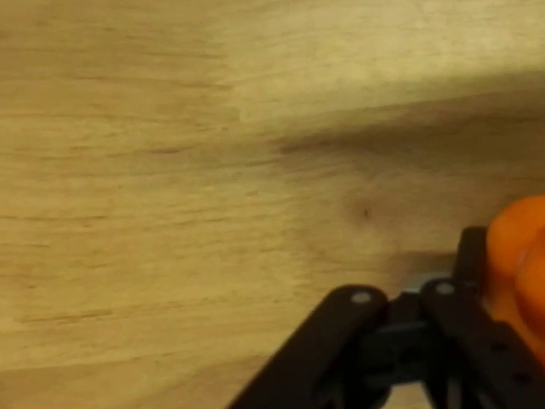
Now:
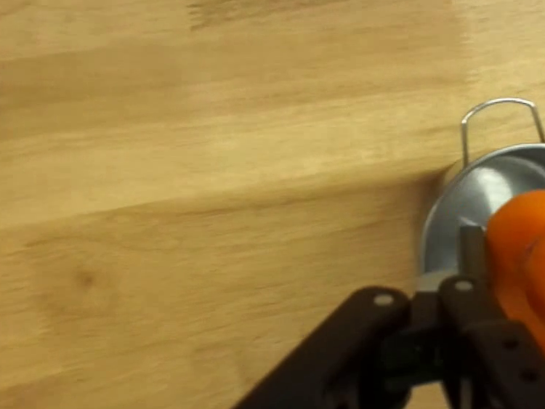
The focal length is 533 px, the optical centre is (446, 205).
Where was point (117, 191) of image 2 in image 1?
[413, 71]
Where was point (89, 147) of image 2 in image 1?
out of view
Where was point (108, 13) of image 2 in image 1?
out of view
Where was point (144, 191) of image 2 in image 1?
[456, 74]
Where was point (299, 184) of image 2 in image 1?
out of view
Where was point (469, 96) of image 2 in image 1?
out of view
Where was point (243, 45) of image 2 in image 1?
out of view
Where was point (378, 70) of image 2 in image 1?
out of view
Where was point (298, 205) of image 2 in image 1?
out of view
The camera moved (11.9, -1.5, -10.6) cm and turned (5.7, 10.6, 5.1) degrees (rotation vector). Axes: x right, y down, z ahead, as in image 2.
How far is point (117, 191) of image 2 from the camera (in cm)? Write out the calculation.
Match in image 1: (413, 71)
Lens distortion: small
Corrected for the turn = (413, 71) rotated by (-5.7, -10.6, -5.1) degrees = (304, 131)
Shift in x = 304 − 117 = 187 px
Pixels from centre = 304 − 446 = -142 px
Depth = (focal length × move right − pixels from centre × move ahead) ÷ shift = (533 × 11.9 − (-142) × (-10.6)) ÷ 187 = (6342.7 − 1505.2) ÷ 187 = 4837.5 ÷ 187 = 25.9 cm
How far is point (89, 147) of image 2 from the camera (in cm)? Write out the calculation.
Match in image 1: out of view, so can't triangulate
Estimated depth ≈ 25.7 cm
